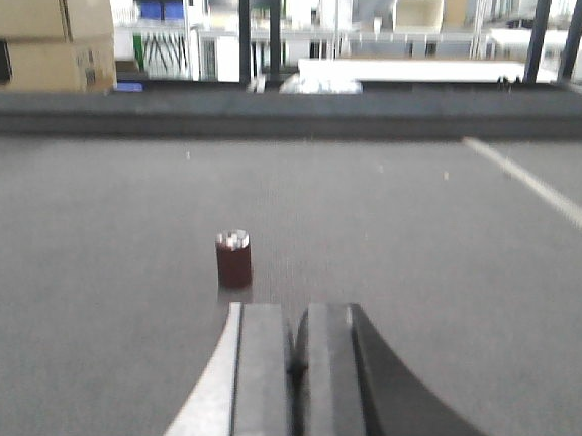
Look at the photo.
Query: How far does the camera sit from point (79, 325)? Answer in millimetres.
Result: The camera is 404mm from point (79, 325).
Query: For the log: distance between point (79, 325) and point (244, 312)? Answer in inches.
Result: 13in
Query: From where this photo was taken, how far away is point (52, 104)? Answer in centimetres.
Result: Somewhere near 93cm.
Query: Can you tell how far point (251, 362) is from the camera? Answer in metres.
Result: About 0.09m.
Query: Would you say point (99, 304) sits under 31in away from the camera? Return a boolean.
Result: True
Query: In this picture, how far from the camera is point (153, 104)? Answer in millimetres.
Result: The camera is 925mm from point (153, 104).
